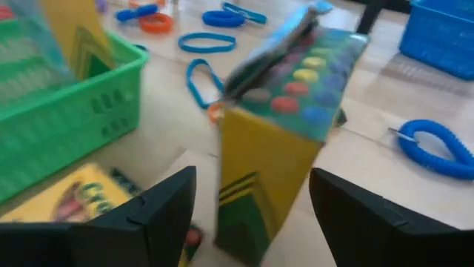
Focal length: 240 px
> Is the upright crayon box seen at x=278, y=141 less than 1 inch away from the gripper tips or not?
no
